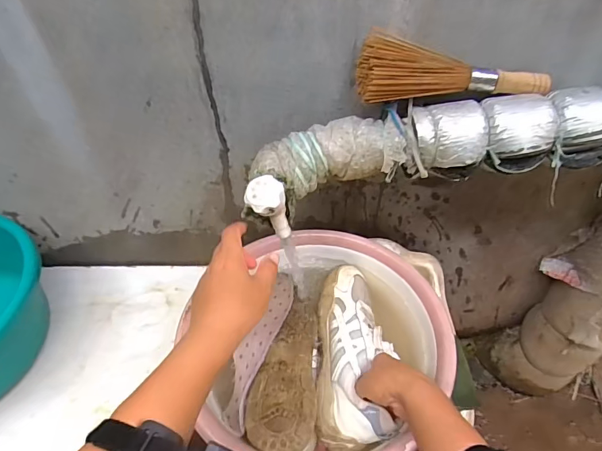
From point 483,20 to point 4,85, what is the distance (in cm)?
61.3

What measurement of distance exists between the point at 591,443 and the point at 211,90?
1152mm

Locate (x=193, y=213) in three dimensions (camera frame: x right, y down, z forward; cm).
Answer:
(-18.4, -2.1, 75.1)

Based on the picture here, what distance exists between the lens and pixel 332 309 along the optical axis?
0.583 meters

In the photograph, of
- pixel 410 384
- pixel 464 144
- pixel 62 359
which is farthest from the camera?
pixel 62 359

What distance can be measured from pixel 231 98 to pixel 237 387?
1.254 ft

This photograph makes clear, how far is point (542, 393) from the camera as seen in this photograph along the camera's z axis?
3.264ft

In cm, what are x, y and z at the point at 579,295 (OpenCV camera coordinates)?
(53.3, 13.4, 76.3)

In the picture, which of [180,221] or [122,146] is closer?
[122,146]

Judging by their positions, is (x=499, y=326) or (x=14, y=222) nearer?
(x=14, y=222)

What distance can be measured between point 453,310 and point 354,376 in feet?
1.854

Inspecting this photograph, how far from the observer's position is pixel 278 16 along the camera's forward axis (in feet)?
1.634

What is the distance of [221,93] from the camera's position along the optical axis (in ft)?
1.887

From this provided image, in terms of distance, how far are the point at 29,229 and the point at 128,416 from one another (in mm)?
584

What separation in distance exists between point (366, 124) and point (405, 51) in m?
0.096

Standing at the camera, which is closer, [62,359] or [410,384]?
[410,384]

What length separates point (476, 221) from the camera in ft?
2.471

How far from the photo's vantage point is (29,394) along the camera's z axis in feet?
2.242

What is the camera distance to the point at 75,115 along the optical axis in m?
0.611

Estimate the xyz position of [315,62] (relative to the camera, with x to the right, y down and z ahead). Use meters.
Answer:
(0.020, -0.208, 0.537)

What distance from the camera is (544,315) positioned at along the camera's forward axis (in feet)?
2.892

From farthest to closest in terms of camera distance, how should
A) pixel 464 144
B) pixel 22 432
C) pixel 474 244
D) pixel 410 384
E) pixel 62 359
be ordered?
pixel 474 244 > pixel 62 359 > pixel 22 432 > pixel 464 144 > pixel 410 384

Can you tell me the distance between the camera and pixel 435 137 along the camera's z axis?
1.647ft
